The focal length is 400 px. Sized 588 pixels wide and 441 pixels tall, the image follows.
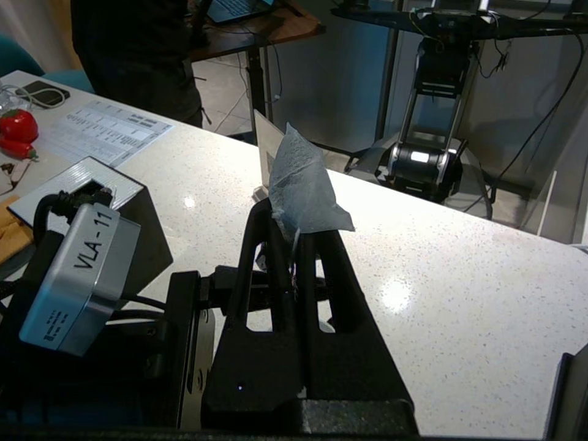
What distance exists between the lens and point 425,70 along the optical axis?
124.2cm

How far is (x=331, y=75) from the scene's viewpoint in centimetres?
182.6

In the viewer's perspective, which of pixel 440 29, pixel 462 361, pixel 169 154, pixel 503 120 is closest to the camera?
pixel 462 361

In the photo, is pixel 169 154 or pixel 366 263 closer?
pixel 366 263

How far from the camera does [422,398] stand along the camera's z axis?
45.5 cm

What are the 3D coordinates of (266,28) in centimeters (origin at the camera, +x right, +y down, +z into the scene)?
(-10.2, -69.2, 141.5)

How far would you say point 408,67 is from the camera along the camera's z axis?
5.050ft

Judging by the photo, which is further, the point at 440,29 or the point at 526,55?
the point at 526,55

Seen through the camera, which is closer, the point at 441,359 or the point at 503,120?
the point at 441,359

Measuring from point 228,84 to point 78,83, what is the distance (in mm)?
1338

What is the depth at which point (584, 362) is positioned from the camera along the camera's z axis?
1.375ft

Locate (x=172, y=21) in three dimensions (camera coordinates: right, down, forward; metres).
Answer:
(-0.325, -0.530, 1.021)

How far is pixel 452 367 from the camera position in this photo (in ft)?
1.575

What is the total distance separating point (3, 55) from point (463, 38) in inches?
71.13

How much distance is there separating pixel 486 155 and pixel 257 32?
106.7 cm

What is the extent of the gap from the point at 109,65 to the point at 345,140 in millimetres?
1298

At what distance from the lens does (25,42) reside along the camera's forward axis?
2.073 m

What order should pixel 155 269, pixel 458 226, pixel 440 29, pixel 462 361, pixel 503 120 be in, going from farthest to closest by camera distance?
pixel 503 120, pixel 440 29, pixel 458 226, pixel 155 269, pixel 462 361

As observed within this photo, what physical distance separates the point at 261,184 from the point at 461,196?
3.617 ft

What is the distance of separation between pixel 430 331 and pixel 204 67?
2.939 meters

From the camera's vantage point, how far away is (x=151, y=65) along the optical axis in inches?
41.13

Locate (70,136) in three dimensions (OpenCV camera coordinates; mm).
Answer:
(-534, -201, 893)

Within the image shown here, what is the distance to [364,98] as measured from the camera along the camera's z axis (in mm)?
1836
